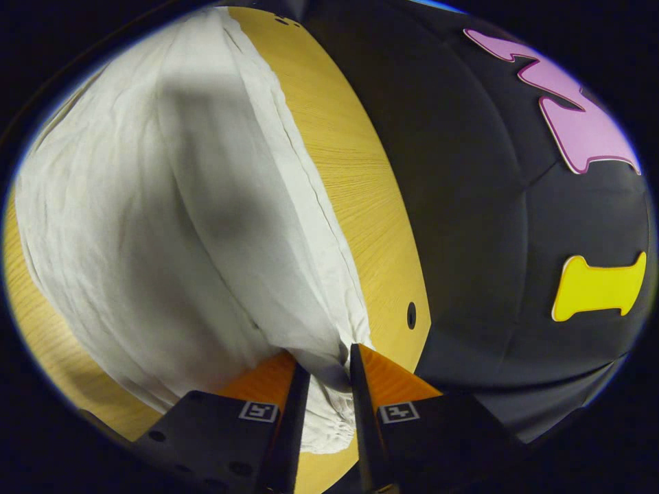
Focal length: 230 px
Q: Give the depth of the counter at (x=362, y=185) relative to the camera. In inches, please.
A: 11.3 inches
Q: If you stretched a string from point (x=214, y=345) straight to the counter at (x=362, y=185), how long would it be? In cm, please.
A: 27.0 centimeters
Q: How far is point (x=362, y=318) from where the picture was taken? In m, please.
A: 0.209 meters
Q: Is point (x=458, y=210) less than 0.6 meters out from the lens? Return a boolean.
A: true
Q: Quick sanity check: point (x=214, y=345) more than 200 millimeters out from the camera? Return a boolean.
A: false
